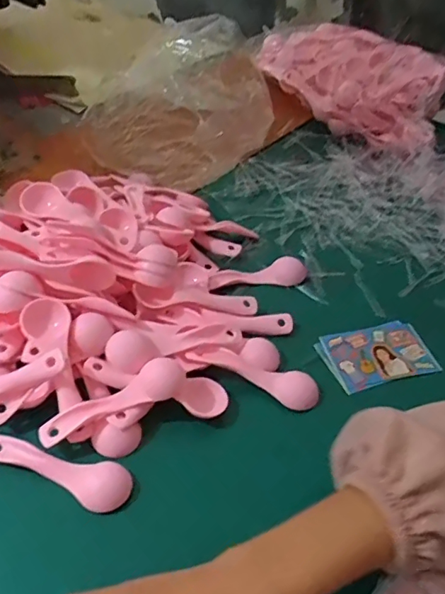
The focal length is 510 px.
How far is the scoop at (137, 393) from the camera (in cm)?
38.0
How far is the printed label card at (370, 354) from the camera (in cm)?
46.0
